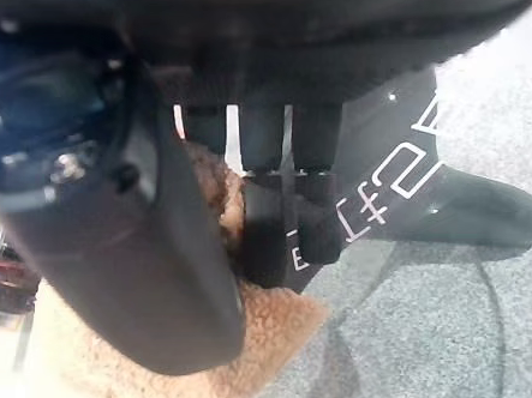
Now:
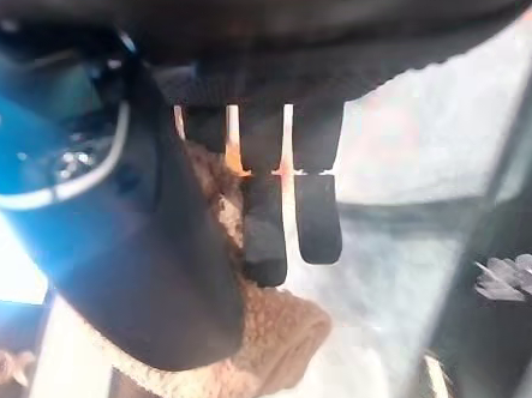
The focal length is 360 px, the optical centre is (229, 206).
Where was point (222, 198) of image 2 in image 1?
moved
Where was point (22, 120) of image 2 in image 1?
moved
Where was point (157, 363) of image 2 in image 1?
on the gripper
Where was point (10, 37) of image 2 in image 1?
on the gripper
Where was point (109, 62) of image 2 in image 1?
on the gripper
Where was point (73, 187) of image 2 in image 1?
moved
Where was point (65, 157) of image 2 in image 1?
moved
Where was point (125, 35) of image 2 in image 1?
on the gripper
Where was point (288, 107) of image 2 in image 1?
moved
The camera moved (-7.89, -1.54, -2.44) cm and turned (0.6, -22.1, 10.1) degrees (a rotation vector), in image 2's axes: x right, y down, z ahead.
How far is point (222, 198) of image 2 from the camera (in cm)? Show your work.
Same point in image 1: it moved, so can't triangulate
Estimated depth: about 10.9 cm
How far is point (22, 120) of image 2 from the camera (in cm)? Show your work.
Same point in image 1: it moved, so can't triangulate
Estimated depth: about 5.0 cm
